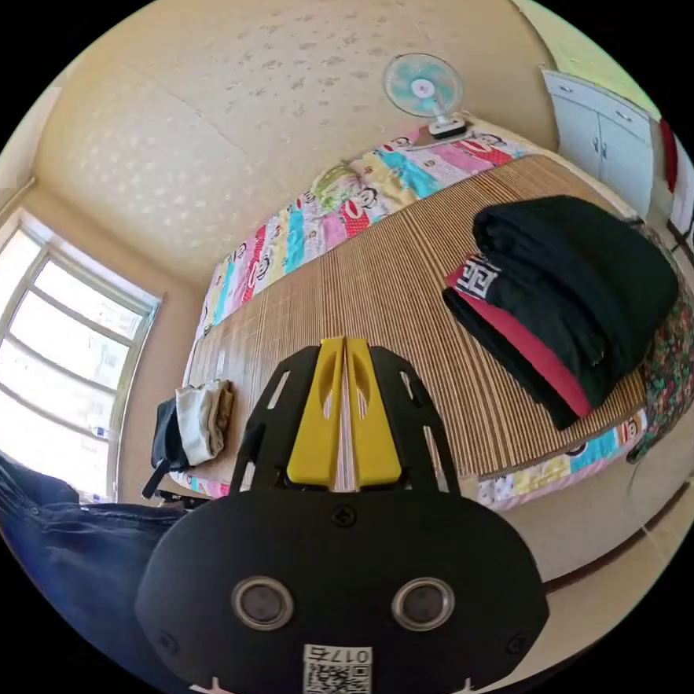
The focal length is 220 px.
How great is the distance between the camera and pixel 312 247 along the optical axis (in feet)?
3.248

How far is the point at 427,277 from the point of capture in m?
0.583

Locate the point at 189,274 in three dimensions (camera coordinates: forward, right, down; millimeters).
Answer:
(1786, -1557, -721)

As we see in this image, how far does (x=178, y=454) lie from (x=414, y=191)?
61.03 inches

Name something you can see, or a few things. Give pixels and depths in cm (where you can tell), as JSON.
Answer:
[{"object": "white cabinet", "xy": [604, 138]}, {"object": "window", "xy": [53, 362]}, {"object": "mat", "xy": [375, 300], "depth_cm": 65.5}, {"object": "fan", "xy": [424, 87]}]

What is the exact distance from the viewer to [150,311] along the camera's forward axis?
5.232ft

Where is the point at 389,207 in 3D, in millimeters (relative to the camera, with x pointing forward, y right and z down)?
(796, 179, -575)

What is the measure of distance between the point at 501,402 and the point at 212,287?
2.013m

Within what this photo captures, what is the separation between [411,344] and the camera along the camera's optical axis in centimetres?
53.8

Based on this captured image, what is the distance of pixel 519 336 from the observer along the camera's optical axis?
0.338 m

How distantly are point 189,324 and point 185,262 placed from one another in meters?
0.595

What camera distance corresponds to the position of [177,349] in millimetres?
1563

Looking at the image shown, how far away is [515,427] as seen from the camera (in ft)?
1.126

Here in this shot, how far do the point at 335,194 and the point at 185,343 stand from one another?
169.8 centimetres

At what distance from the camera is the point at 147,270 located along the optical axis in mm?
1478

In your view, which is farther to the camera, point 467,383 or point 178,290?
point 178,290

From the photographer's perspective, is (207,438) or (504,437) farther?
(207,438)

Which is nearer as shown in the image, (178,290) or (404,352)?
(404,352)
